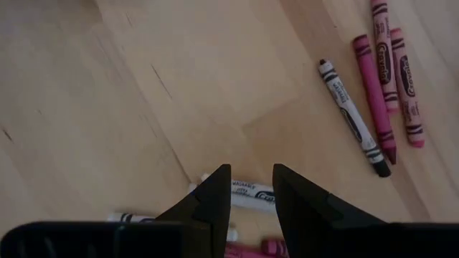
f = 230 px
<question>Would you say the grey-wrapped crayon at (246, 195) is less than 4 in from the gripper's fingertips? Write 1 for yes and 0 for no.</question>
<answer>1</answer>
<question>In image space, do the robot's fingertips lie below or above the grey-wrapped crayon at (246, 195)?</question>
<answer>above</answer>
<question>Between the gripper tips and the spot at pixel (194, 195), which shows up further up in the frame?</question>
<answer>the gripper tips</answer>
